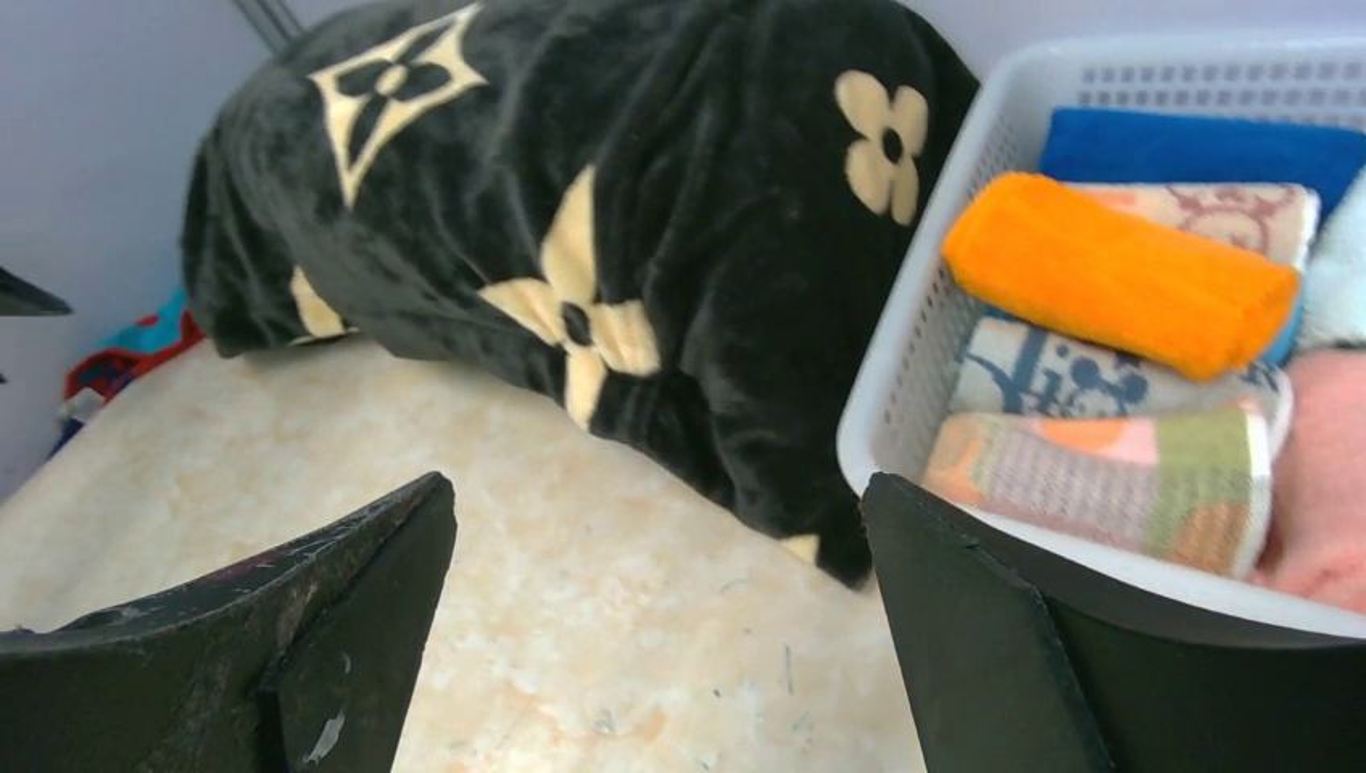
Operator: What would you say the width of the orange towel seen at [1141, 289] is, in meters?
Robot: 0.061 m.
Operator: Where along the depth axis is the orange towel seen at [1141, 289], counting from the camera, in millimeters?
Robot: 299 mm.
